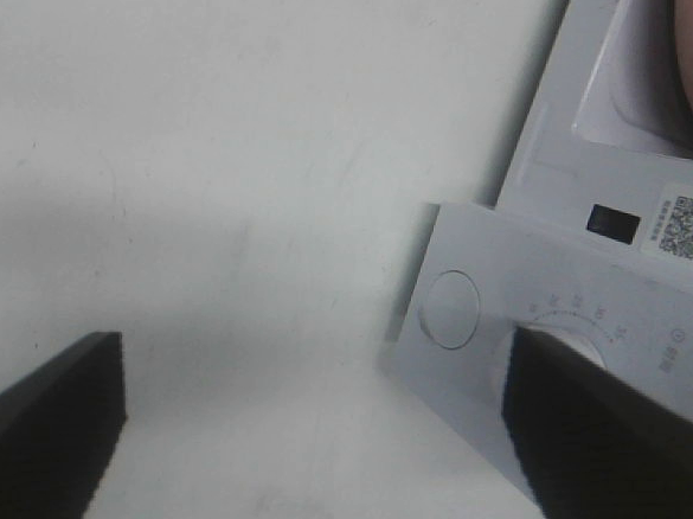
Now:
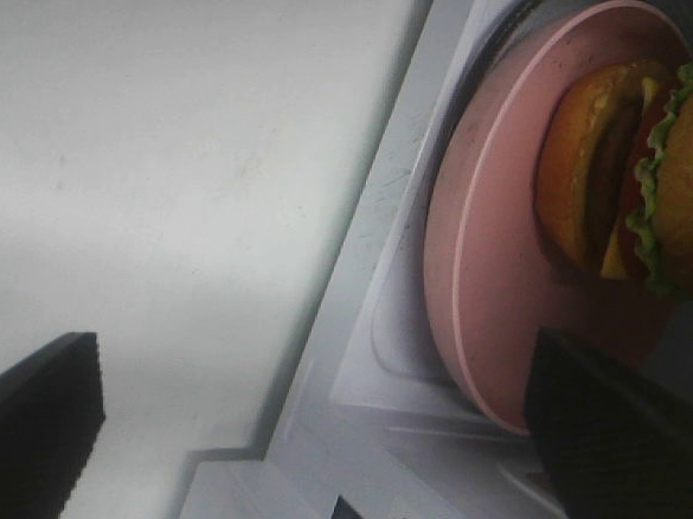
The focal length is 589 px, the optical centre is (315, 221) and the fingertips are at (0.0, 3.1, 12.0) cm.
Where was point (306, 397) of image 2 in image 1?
[542, 135]
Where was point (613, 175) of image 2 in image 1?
out of view
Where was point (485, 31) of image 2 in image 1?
out of view
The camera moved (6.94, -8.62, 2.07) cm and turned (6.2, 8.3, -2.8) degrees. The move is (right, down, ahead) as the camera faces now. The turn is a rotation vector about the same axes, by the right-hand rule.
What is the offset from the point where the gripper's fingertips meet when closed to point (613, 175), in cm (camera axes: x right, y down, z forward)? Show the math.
Same point in image 1: out of view, so can't triangulate
Depth by eye ≈ 27.8 cm
Right of the camera ≈ 13.9 cm
Down from the camera ≈ -2.1 cm
Offset = (right, down, depth) − fingertips = (13.9, -2.1, 27.8) − (0.0, 3.1, 12.0) = (13.9, -5.2, 15.8) cm
If I closed now, would that point be between the fingertips? no
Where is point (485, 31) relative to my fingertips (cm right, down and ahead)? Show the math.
Same point in image 1: out of view, so can't triangulate
Depth by eye ≈ 27.6 cm
Right of the camera = (x − centre x) × depth / focal length = (485 − 315) × 27.6 / 589 = 8.0 cm
Down from the camera = (y − centre y) × depth / focal length = (31 − 221) × 27.6 / 589 = -8.9 cm
Offset = (right, down, depth) − fingertips = (8.0, -8.9, 27.6) − (0.0, 3.1, 12.0) = (8.0, -12.0, 15.6) cm
If I closed now, would that point be between the fingertips? no
